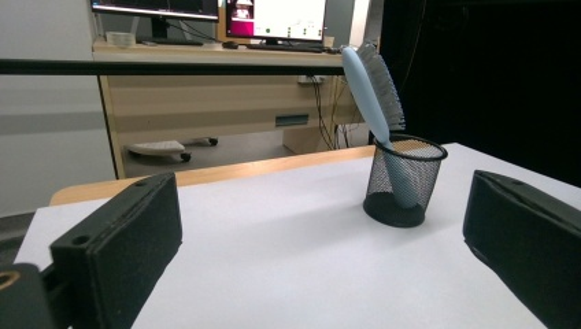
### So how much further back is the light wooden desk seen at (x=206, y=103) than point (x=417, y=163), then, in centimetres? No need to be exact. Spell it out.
one hundred ten centimetres

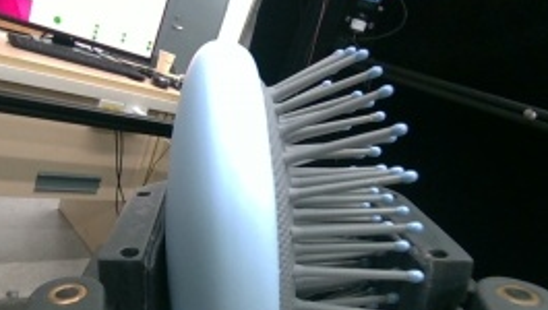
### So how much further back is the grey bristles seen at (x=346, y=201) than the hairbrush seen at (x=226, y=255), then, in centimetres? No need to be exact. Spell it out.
three centimetres

